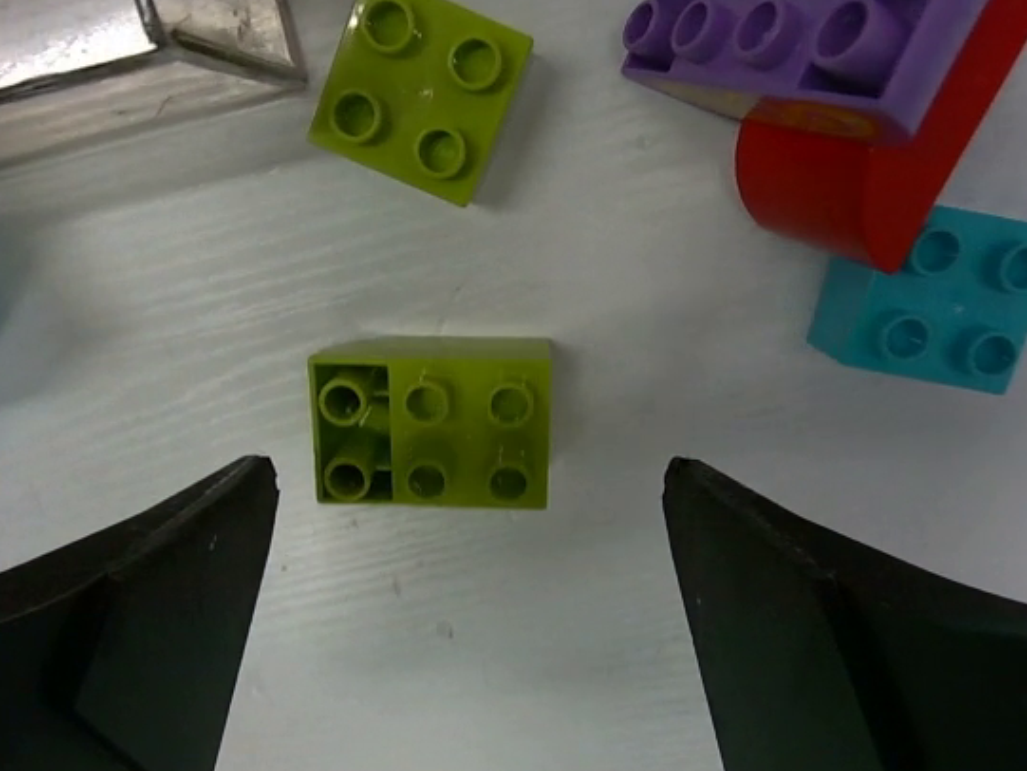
Q1. the purple brick @ (796, 4) or the white worktop @ (492, 678) nearer to camera
A: the purple brick B: the white worktop
A1. A

Q2. Could you tell me whether the square lime green four-bump brick @ (422, 86) would fit into a gap 0.07 metres wide?
A: Yes B: No
A2. A

Q3. depth of the square lime green four-bump brick @ (422, 86)
A: 0.257 metres B: 0.131 metres C: 0.505 metres
A3. B

Q4. How far is the purple brick @ (796, 4) from the small teal square brick @ (938, 299)?
A: 0.063 metres B: 0.211 metres C: 0.115 metres D: 0.386 metres
A4. A

